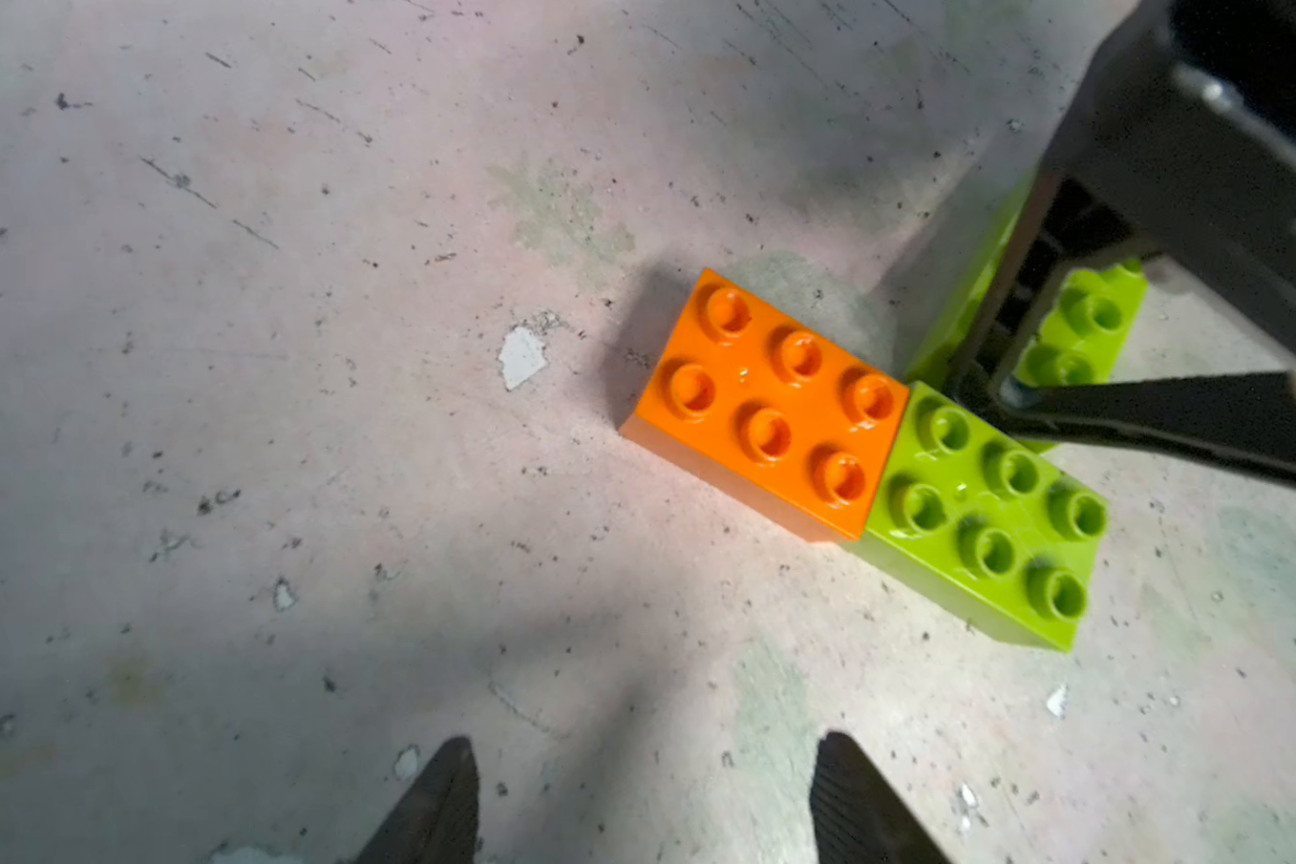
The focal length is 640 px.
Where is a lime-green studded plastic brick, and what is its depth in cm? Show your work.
Pixel: (987, 528)
Edges: (887, 467), (1087, 591)
Size in pixels = √((1087 - 887)² + (591 - 467)²) = 235 px
Actual size ≈ 4.4 cm
Depth = focal length · actual size / size in pixels = 640 · 4.4 / 235 = 12.0 cm
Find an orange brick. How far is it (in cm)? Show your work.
Pixel: (765, 409)
Edges: (664, 351), (880, 474)
Size in pixels = √((880 - 664)² + (474 - 351)²) = 249 px
Actual size ≈ 4.5 cm
Depth = focal length · actual size / size in pixels = 640 · 4.5 / 249 = 11.6 cm
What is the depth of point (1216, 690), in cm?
14.8
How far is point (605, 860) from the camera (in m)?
0.115
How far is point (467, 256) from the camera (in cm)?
13.4
